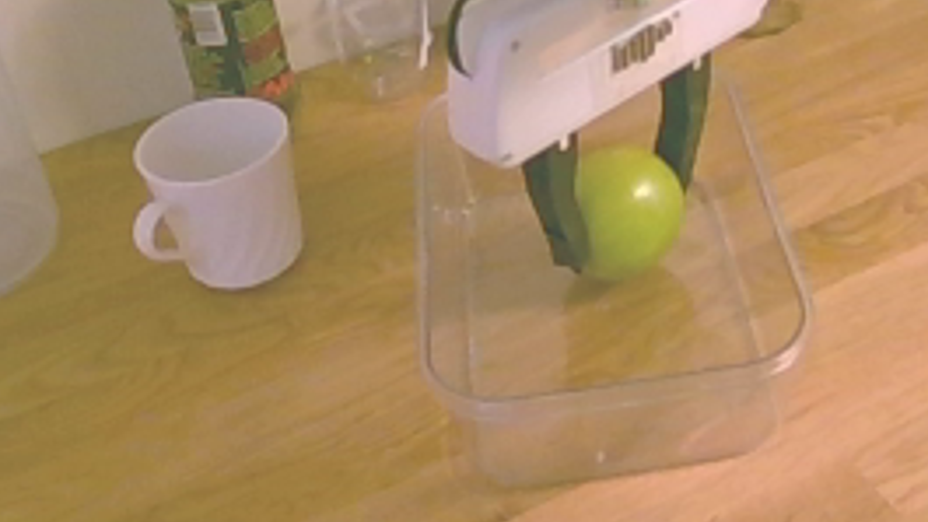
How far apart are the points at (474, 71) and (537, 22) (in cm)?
3.5
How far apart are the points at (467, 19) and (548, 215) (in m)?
0.15
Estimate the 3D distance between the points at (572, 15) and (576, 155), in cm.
8.4
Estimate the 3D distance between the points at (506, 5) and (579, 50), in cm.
4.9
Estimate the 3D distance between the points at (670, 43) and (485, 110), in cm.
11.8
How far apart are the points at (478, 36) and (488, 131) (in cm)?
4.3
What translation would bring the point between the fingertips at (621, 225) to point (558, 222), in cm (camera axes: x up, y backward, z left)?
0.4, 4.6, 3.1
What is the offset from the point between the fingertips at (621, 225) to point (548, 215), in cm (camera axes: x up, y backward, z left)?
0.7, 4.2, 3.7
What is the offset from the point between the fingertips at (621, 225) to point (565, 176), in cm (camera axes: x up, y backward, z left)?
2.7, 7.3, 2.5
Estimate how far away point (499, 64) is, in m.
0.60
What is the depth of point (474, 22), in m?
0.60
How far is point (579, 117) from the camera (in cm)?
66.0
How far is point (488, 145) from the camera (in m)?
0.62
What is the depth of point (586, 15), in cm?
63.4
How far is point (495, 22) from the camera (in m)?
0.60
